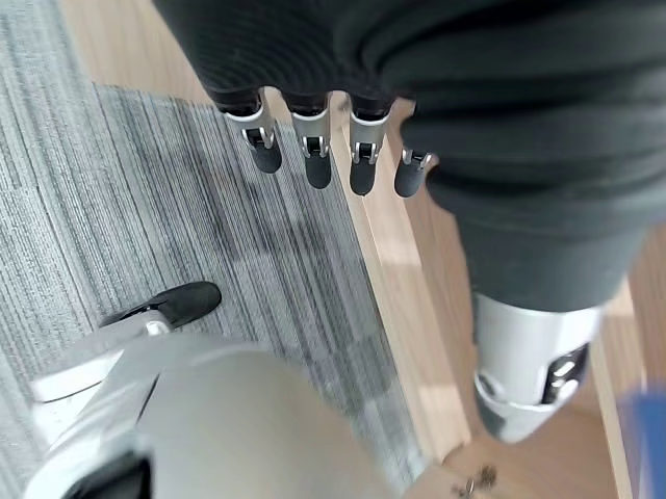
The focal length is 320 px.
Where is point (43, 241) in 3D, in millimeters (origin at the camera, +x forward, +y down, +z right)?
(485, -38, -441)

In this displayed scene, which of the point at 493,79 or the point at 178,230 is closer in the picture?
the point at 493,79

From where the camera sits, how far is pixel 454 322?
2.562 ft

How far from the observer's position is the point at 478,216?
6.2 cm

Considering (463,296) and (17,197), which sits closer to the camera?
(17,197)

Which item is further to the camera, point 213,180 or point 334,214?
point 334,214

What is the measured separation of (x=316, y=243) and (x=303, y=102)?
574 millimetres

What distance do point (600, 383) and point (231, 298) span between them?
1.840 feet

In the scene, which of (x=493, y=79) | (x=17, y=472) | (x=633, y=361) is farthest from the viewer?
(x=17, y=472)

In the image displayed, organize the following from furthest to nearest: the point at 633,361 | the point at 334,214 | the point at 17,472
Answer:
the point at 334,214 > the point at 17,472 > the point at 633,361

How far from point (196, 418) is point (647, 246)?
0.533m

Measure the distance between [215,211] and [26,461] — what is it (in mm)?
464

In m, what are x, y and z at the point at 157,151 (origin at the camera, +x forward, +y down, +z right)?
(0.561, -0.199, -0.312)

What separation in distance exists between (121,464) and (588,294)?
6.59 inches

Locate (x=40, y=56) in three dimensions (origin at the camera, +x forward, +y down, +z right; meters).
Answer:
(0.490, -0.322, -0.457)

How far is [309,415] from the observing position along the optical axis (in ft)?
0.480

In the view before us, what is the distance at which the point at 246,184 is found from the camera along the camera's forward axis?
63.1 centimetres

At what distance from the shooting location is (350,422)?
714 millimetres

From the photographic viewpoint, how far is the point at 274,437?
12.9 cm

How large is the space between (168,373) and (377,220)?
0.580m

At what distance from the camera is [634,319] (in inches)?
15.13

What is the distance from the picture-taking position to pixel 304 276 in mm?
680

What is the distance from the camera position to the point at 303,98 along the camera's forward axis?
118mm
